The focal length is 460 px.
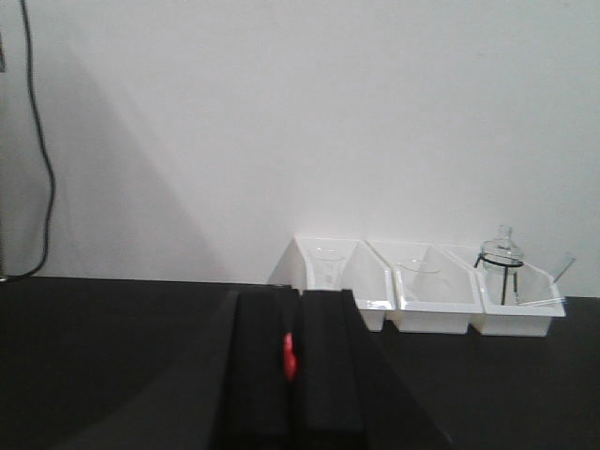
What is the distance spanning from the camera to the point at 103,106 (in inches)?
35.43

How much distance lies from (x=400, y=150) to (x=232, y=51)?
0.406m

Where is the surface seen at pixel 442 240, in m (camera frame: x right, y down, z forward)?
(0.346, 0.083, 1.055)

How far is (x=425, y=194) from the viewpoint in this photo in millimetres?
1024

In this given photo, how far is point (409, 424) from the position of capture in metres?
0.073

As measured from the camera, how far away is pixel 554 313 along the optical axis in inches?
33.52

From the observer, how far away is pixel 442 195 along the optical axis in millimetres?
1029

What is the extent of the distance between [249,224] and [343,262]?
21.7 cm

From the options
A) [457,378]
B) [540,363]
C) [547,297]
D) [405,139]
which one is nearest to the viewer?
[457,378]

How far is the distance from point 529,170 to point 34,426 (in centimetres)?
102.7

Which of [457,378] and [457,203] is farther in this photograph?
[457,203]

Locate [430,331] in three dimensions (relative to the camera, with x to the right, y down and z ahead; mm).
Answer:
(258, 234, 855)

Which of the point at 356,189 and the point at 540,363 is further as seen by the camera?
the point at 356,189

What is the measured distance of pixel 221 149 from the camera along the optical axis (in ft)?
3.106

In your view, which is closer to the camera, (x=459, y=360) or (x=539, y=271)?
(x=459, y=360)

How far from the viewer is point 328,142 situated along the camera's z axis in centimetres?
97.0

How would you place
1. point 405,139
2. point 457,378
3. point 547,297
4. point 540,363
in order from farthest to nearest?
point 405,139, point 547,297, point 540,363, point 457,378

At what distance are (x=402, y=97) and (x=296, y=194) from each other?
0.981 ft

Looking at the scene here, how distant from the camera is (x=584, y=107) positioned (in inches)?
40.29

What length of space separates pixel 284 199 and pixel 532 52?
604mm

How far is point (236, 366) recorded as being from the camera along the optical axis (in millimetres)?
91

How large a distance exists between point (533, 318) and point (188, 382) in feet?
3.047

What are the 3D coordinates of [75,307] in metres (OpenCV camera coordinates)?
(-0.391, 0.187, 0.844)
